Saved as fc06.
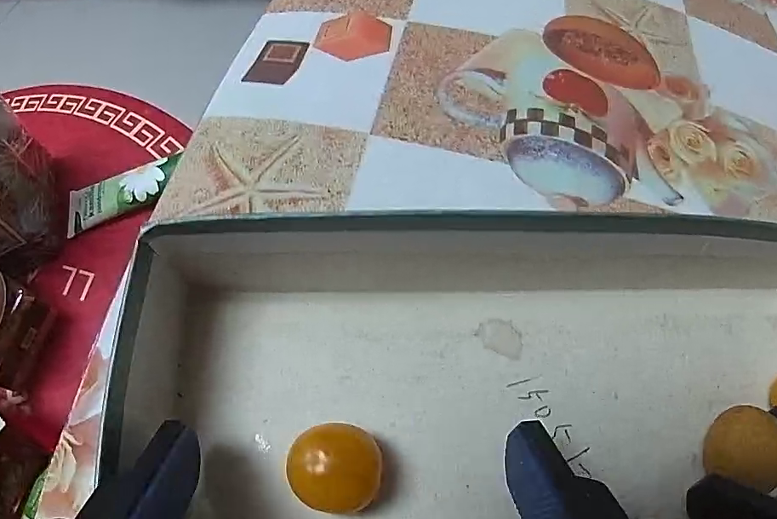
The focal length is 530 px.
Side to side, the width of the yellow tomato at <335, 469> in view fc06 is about 2.3 centimeters.
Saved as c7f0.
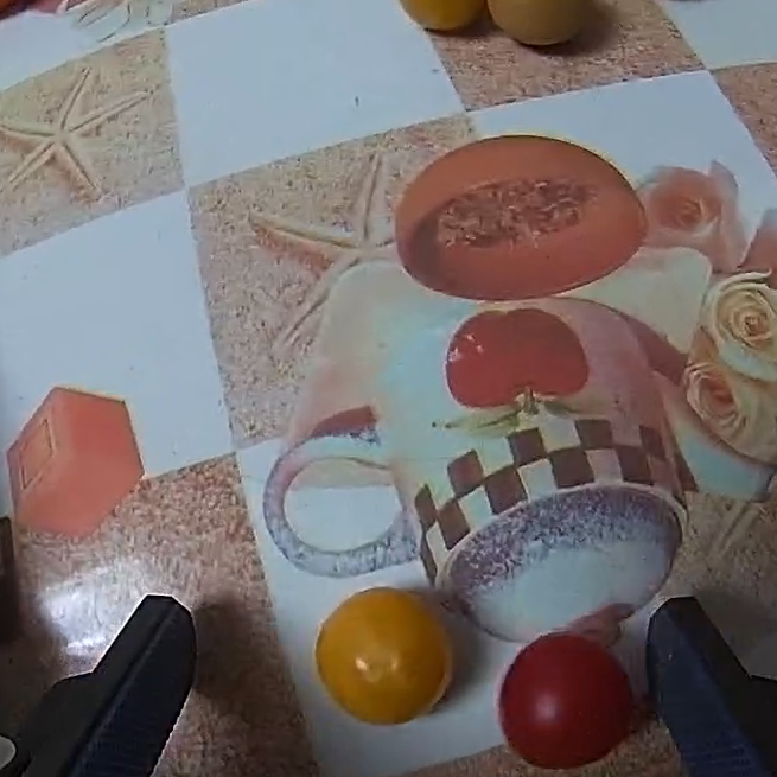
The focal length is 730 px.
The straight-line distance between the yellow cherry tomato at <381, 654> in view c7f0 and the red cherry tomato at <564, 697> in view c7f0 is 2.8 centimeters.
